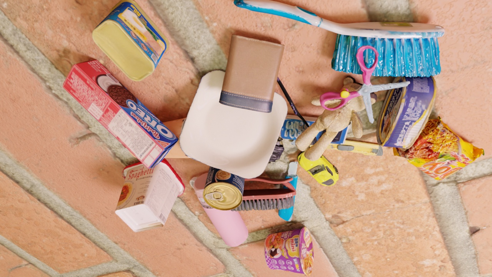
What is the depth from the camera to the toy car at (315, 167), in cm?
72.1
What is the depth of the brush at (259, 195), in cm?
75.3
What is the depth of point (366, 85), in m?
0.529
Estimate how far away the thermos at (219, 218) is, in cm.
80.9
